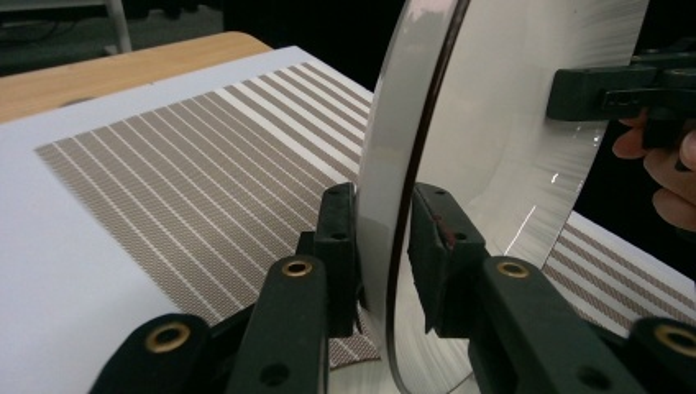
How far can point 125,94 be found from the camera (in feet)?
1.051

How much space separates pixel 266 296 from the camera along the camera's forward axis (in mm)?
62

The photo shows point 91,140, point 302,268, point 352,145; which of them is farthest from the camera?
point 352,145

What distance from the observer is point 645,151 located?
0.638 ft

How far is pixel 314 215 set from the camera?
0.270 metres

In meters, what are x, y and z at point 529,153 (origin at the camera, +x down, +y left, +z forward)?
(-0.023, -0.094, 0.185)

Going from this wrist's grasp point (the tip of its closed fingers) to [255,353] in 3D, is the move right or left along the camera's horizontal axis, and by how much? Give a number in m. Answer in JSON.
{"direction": "left", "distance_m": 0.023}

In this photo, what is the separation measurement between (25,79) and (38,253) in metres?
0.213

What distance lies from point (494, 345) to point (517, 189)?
0.143 meters

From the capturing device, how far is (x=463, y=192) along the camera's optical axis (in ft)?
0.552

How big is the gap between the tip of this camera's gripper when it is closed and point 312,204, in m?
0.168

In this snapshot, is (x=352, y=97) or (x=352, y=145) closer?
(x=352, y=145)

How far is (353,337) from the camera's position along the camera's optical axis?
0.703 feet

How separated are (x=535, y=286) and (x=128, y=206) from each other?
0.834ft

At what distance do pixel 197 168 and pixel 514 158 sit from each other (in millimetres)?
223

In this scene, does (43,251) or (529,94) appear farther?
(43,251)

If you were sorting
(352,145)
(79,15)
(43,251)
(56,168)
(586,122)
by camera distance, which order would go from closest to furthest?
(586,122)
(43,251)
(56,168)
(352,145)
(79,15)

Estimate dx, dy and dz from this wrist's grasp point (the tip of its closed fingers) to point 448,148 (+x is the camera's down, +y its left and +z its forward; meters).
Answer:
(-0.026, -0.029, 0.022)

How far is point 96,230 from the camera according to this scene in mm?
223

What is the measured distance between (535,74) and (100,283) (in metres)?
0.254

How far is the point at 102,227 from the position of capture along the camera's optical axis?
0.225 metres

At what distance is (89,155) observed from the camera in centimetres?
26.3

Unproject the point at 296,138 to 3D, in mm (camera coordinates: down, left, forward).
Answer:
(-54, 48, 327)

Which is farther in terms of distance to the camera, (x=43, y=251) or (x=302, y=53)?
(x=302, y=53)

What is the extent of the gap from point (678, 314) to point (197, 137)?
16.45 inches

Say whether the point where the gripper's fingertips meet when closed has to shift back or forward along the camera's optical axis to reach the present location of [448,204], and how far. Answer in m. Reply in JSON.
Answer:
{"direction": "back", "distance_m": 0.024}

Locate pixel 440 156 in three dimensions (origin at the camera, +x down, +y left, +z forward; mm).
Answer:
(-15, -35, 134)
